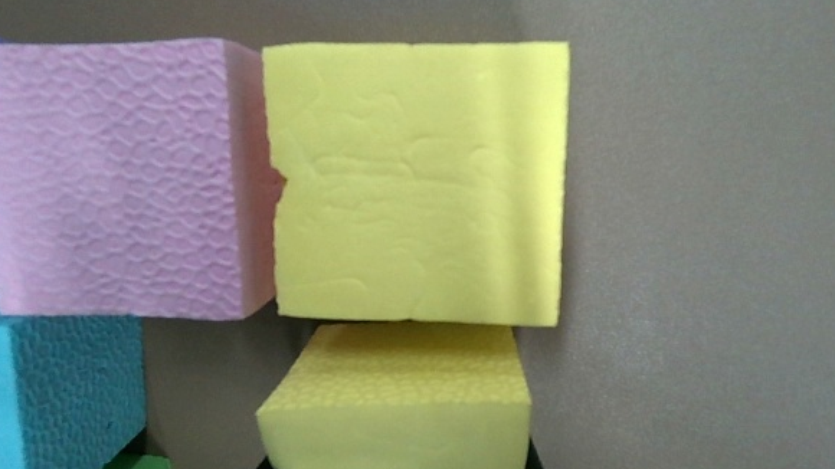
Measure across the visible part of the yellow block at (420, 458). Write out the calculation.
Real size ≈ 5.6 cm
Edge pixels: (268, 458), (526, 458)
Apparent size = 526 - 268 = 258 px
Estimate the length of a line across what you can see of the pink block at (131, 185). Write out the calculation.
Real size ≈ 5.7 cm
Edge pixels: (131, 43), (131, 314)
Apparent size = 314 - 43 = 271 px
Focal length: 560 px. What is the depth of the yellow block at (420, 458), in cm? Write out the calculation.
Depth = focal length × real size / apparent size = 560 × 5.6 / 258 = 12.2 cm
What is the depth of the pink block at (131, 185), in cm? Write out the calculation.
Depth = focal length × real size / apparent size = 560 × 5.7 / 271 = 11.8 cm
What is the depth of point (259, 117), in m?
0.124
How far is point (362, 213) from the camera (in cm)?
11.8
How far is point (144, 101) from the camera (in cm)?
11.5
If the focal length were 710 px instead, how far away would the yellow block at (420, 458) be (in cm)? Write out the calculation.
Depth = focal length × real size / apparent size = 710 × 5.6 / 258 = 15.4 cm
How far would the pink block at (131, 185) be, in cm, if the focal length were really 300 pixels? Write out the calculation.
Depth = focal length × real size / apparent size = 300 × 5.7 / 271 = 6.3 cm
